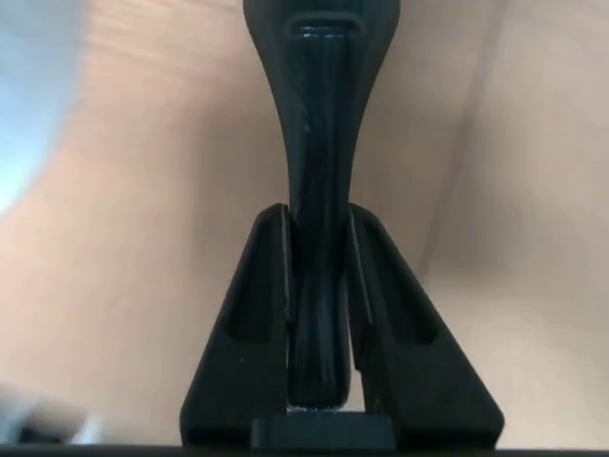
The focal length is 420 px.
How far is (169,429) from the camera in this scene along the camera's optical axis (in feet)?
0.55

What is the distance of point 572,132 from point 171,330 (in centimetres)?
18.2

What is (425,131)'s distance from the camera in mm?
171

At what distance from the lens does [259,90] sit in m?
0.17

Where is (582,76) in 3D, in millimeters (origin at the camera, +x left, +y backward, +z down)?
(-112, -171, -61)

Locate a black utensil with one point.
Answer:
[319, 128]

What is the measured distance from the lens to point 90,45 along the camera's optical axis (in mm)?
168

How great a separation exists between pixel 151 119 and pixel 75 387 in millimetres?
118

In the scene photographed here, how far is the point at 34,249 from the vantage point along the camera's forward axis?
17.1 centimetres

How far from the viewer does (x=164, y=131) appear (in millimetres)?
173

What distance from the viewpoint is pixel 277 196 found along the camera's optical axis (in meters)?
0.17

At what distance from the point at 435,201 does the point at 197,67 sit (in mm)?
114

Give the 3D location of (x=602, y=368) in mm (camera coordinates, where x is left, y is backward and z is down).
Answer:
(-115, -164, 54)

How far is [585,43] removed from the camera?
17.1 cm

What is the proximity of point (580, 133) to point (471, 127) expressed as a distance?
0.04 m
